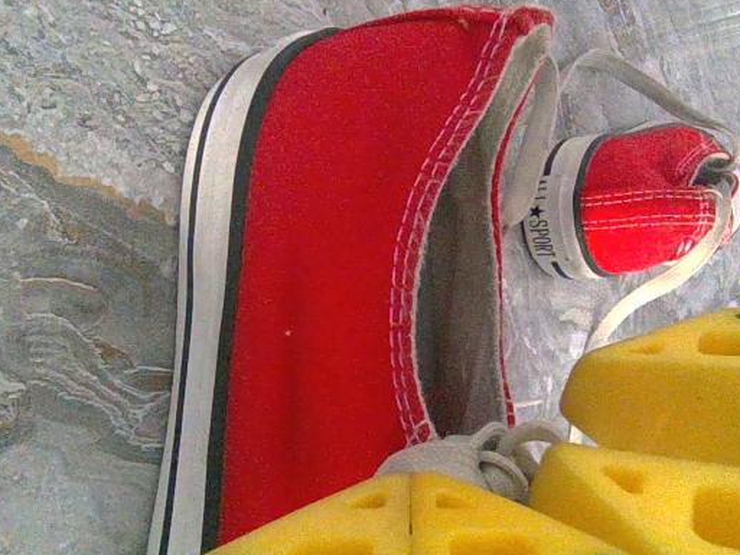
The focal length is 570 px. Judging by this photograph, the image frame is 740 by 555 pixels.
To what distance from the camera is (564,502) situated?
8.1 centimetres

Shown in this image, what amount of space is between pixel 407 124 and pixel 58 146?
2.79 inches

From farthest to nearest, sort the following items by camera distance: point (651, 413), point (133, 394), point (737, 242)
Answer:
point (737, 242), point (133, 394), point (651, 413)

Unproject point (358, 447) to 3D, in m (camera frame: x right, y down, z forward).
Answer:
(-0.002, 0.031, 0.104)

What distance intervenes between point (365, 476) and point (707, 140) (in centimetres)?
28.5

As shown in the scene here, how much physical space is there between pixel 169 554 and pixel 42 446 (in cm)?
3.5

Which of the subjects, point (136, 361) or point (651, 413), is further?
point (136, 361)

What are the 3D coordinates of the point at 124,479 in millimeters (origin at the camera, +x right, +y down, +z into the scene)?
(-54, 45, 126)

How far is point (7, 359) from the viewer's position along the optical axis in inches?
4.36

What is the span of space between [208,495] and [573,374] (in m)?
0.078

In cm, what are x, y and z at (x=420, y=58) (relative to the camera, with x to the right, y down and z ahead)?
(1.0, -4.3, 11.2)

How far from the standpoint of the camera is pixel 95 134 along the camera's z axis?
0.123 metres

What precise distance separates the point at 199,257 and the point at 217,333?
0.018 meters

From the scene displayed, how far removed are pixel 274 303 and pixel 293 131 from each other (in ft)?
0.113

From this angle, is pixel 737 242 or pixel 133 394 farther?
pixel 737 242

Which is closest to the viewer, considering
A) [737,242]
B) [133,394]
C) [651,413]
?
[651,413]

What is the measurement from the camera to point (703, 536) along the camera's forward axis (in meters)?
0.072

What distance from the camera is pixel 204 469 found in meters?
0.117

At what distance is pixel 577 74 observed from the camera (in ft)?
0.958

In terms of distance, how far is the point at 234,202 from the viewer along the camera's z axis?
0.387ft

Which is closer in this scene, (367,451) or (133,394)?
(367,451)

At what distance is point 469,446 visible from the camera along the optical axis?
10.0cm

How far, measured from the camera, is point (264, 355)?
111 millimetres
